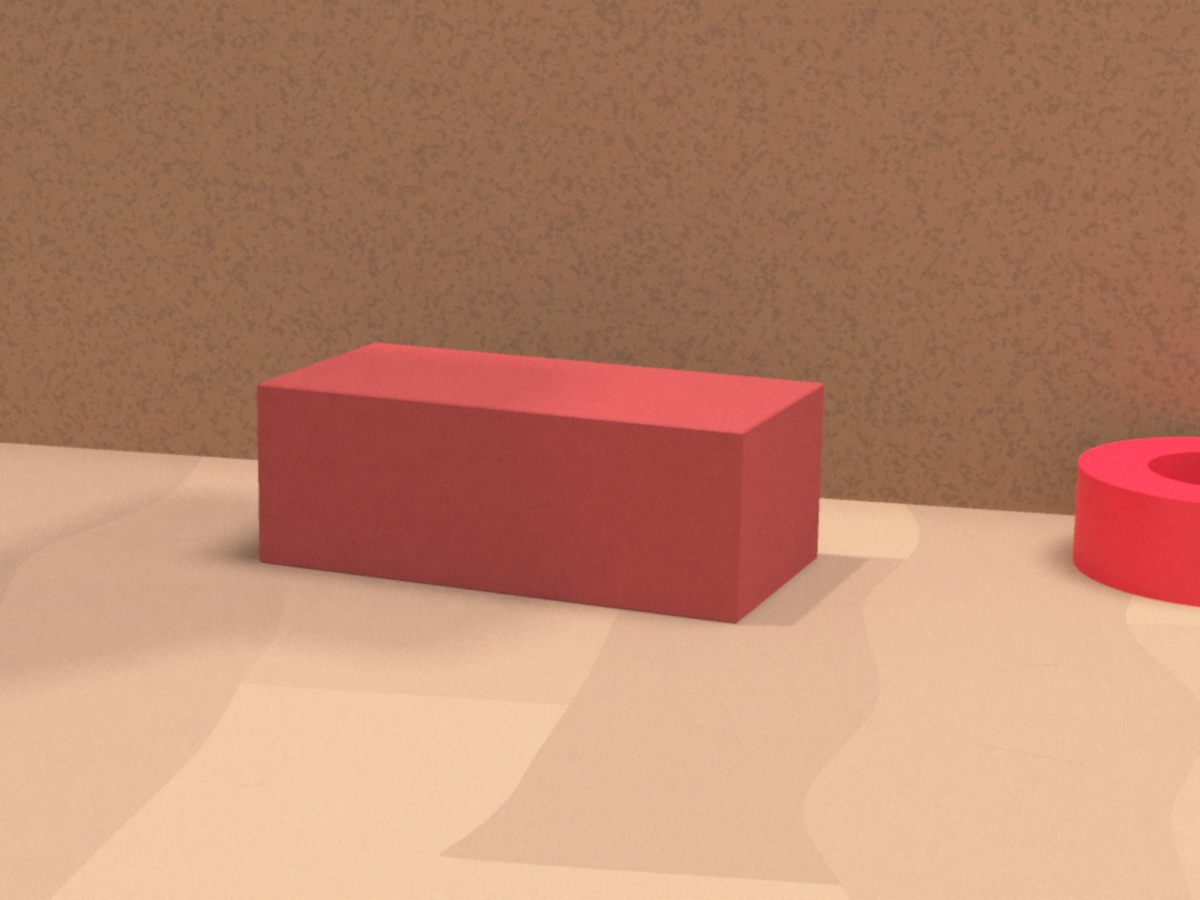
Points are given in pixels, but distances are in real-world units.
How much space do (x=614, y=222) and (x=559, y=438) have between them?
9.4cm

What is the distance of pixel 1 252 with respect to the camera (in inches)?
21.43

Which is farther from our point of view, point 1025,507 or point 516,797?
point 1025,507

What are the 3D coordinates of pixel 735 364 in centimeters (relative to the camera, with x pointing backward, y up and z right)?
(-51.4, 1.8, 2.8)

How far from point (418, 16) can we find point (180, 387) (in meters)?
0.10

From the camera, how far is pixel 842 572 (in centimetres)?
46.1

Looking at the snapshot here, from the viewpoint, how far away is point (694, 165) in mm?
507

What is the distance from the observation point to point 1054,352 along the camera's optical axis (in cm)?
50.0

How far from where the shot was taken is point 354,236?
52.6 centimetres

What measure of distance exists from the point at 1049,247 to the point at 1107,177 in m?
0.02

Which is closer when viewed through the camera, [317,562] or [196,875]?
[196,875]

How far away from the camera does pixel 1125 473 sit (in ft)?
1.51

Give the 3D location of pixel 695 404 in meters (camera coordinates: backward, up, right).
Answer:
(-0.441, 0.008, 0.017)

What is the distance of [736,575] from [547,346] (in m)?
0.11

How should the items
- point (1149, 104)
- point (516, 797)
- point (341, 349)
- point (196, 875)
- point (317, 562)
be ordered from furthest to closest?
point (341, 349), point (1149, 104), point (317, 562), point (516, 797), point (196, 875)

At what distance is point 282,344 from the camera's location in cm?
53.5

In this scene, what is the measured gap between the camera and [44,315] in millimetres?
545
